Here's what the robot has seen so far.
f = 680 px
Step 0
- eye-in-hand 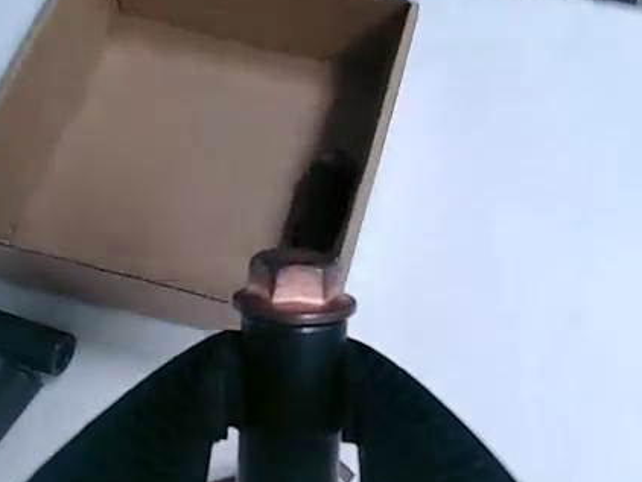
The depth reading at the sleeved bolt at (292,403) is 12.5 cm.
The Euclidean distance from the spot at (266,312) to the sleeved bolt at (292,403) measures 1.8 cm.
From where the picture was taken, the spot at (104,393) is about 27.1 cm away.
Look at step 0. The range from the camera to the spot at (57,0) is 29.4 cm.
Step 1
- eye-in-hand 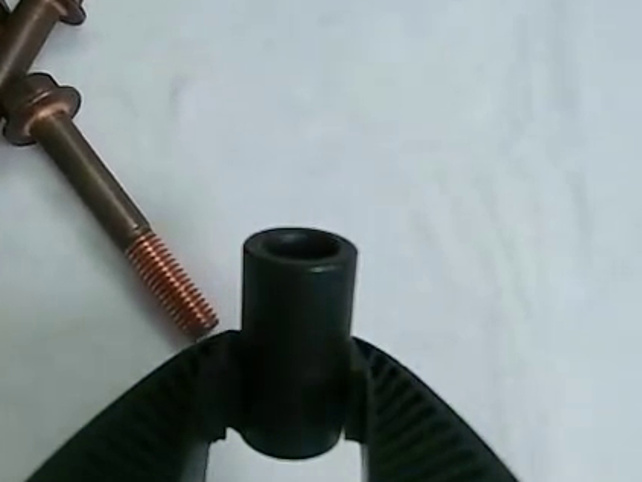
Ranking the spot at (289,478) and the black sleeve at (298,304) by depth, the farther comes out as the spot at (289,478).
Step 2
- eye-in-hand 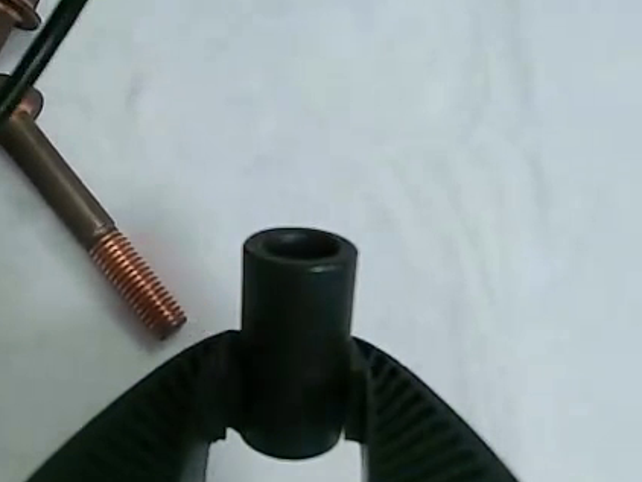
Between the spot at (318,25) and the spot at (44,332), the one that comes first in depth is the spot at (44,332).
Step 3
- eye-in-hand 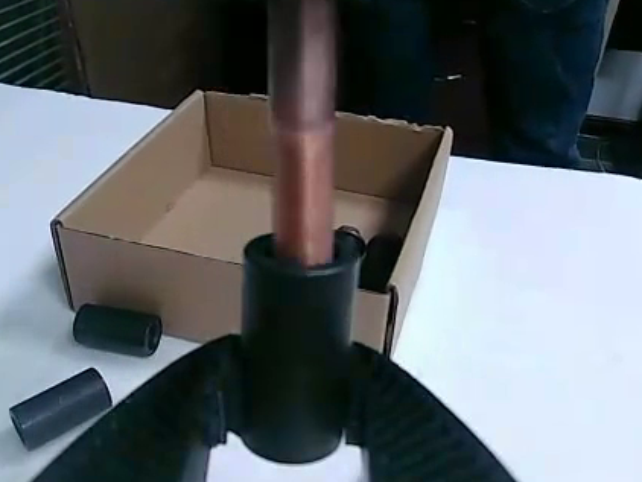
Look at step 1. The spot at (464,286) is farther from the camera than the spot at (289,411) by 5.6 cm.
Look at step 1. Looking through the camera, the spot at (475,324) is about 17.4 cm away.
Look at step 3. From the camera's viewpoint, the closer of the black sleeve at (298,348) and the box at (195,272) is the black sleeve.
